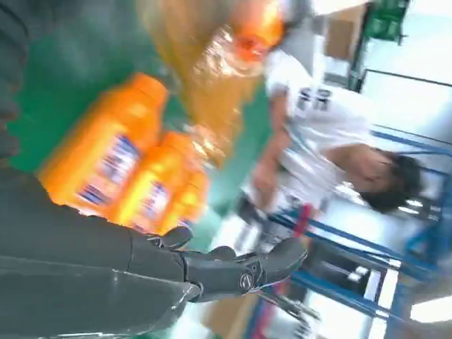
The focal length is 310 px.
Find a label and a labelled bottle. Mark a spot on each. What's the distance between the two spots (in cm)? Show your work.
Label: at (99, 191), depth ≈ 32.2 cm
Labelled bottle: at (185, 208), depth ≈ 53.6 cm
Gap across the image ≈ 7.5 cm
Depth gap = 53.6 - 32.2 = 21.4 cm
Total distance = √(gap across the image² + depth gap²) = √(7.5² + 21.4²) = 22.7 cm
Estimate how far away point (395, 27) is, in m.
3.147
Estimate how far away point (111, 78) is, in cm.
36.5
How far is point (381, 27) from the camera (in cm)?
321.7
